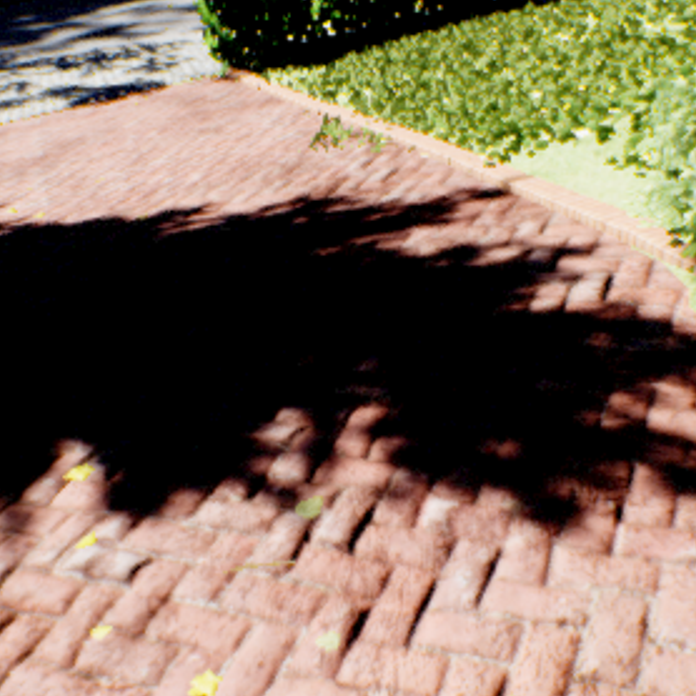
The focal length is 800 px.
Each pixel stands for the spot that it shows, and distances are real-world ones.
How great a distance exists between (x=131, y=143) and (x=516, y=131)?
188 inches

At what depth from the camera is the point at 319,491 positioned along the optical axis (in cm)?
311

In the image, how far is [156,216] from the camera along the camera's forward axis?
638 cm

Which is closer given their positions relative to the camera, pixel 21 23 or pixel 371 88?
pixel 371 88

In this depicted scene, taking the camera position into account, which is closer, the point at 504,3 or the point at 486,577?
the point at 486,577

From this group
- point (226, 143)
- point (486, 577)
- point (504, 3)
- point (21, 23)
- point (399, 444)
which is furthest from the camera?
point (21, 23)

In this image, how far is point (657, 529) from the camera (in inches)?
107

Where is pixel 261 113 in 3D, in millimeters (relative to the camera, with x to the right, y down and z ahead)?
(-1038, -2774, 9453)

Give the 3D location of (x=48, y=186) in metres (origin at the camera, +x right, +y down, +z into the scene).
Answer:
(-3.04, -1.64, 8.00)

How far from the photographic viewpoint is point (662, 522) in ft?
9.02

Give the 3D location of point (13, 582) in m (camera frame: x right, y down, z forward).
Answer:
(-1.24, 0.86, 2.92)

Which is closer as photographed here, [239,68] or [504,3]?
[239,68]

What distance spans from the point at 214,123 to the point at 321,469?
23.3 feet

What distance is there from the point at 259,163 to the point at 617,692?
5906 millimetres

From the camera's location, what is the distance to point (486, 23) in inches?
475

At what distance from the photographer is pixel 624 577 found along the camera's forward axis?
258 centimetres

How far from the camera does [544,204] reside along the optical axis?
519 cm

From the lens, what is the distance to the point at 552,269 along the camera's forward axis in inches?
173

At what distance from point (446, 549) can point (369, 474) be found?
50 centimetres

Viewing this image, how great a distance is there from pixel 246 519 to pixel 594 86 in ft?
19.6

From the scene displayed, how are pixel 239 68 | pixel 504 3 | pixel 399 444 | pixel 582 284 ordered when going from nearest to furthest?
pixel 399 444, pixel 582 284, pixel 239 68, pixel 504 3

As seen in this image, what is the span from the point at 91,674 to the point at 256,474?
1.00 meters

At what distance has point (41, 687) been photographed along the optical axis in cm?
251
